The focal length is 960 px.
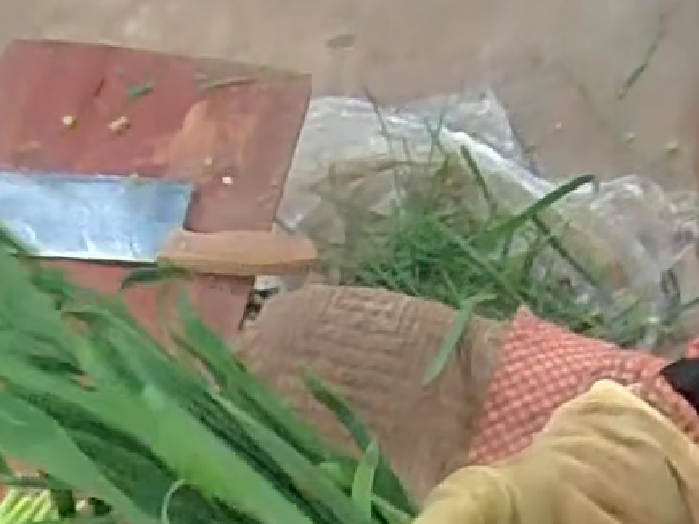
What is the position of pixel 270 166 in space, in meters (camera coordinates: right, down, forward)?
(-0.063, -0.076, 0.765)

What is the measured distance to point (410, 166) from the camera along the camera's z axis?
117.6 cm

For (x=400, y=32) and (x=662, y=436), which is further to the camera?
(x=400, y=32)

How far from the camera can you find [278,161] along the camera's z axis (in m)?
0.77

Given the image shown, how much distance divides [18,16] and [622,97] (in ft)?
2.88

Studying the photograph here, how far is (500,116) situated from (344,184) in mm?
223

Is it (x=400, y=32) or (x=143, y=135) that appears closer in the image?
(x=143, y=135)

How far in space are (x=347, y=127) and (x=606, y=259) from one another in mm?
324

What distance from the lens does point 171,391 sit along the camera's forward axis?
34.1cm

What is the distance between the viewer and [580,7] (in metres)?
1.45

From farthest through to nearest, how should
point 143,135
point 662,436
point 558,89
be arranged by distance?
point 558,89
point 143,135
point 662,436

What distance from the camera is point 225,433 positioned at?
13.35 inches

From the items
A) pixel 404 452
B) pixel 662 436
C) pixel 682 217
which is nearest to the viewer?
pixel 662 436

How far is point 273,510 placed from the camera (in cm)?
31.7

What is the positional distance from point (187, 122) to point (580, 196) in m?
0.47

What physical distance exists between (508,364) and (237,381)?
0.613 ft

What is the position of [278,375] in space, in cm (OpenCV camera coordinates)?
(-3.9, 6.2, 52.9)

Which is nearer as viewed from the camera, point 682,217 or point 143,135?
point 143,135

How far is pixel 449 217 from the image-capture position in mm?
1124

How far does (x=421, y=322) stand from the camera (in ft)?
1.75

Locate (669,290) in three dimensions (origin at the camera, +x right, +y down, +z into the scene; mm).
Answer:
(351, 31, 1069)

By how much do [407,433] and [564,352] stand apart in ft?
0.32

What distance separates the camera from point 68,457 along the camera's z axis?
13.43 inches
